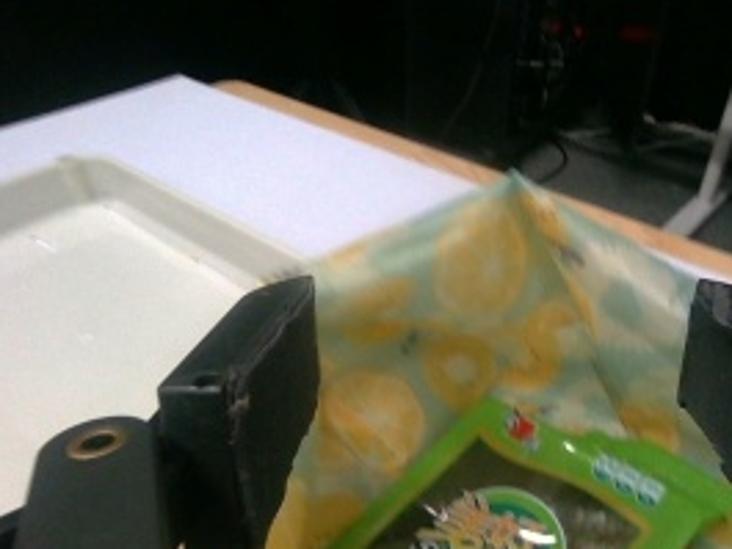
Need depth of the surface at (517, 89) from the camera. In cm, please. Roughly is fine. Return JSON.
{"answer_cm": 180}

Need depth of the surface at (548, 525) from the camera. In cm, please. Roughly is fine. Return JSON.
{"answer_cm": 22}

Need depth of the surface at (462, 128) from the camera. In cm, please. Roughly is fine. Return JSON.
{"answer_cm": 168}

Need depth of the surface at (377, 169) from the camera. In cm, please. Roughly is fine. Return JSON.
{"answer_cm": 53}

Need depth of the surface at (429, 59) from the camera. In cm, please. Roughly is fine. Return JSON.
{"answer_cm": 157}

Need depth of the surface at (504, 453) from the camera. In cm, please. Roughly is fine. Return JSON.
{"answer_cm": 25}

